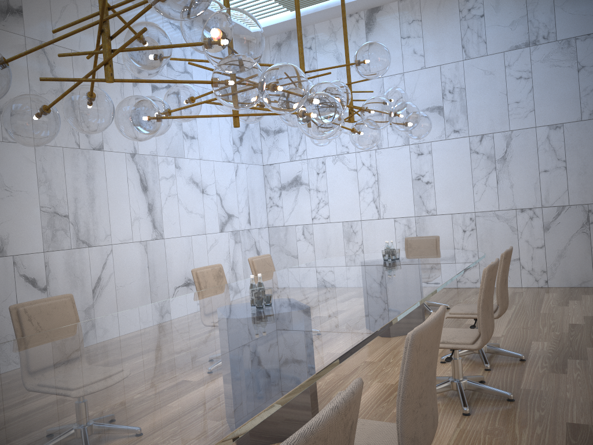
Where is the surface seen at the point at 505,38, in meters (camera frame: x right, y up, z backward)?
(3.31, 2.90, -8.11)

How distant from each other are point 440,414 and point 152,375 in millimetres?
2228

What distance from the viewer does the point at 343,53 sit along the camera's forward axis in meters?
9.42

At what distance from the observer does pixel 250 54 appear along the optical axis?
2.25 metres

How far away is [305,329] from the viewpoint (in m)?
2.68

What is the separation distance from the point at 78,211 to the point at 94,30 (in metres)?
2.45

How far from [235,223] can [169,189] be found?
1.78 m

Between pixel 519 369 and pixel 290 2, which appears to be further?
pixel 290 2

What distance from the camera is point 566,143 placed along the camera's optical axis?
779 centimetres

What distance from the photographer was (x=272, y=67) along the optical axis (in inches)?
111

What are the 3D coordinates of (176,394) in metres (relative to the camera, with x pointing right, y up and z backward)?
(-0.42, -0.61, -1.81)

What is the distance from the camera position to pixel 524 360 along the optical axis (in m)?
4.49

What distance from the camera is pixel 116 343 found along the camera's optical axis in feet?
8.92

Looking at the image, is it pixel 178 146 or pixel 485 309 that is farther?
pixel 178 146

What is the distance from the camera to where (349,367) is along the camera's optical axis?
4741mm

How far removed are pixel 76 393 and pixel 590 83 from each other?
814cm

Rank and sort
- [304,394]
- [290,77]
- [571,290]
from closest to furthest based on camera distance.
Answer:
[290,77], [304,394], [571,290]

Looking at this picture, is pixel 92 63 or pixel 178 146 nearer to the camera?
pixel 92 63

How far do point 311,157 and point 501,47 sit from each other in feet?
12.3

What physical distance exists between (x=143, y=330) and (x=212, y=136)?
6336 millimetres

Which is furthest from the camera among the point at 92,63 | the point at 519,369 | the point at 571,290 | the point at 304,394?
the point at 571,290

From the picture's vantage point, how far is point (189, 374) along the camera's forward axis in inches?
80.7

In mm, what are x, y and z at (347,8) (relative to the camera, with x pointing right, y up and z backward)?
(892, 3767, -9042)
